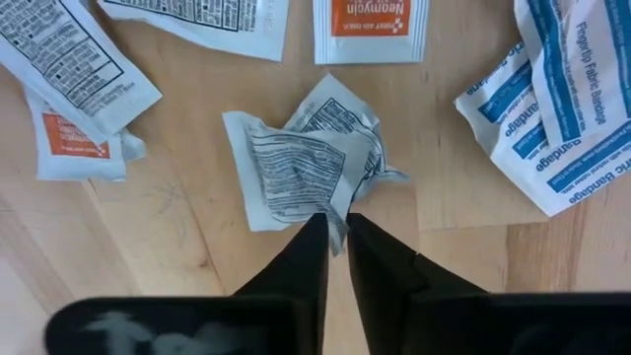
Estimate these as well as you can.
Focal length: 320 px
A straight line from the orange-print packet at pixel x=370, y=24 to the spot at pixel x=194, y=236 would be 11cm long.
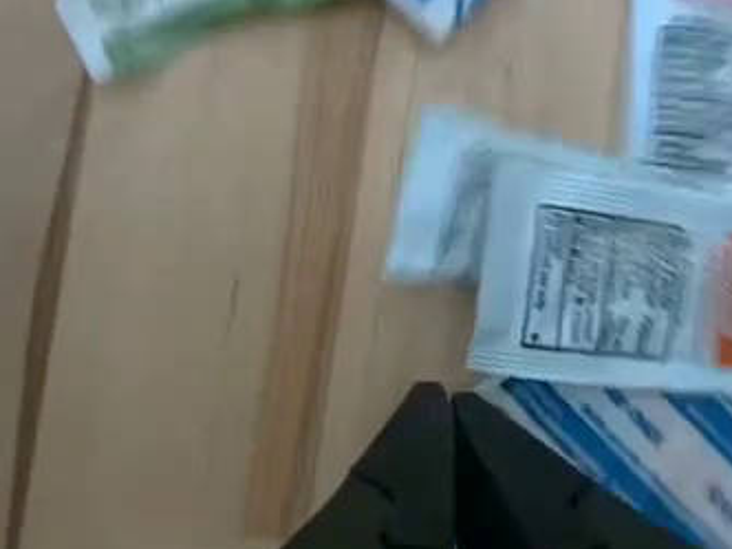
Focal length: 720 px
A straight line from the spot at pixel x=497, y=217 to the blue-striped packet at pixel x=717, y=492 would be 6cm long.
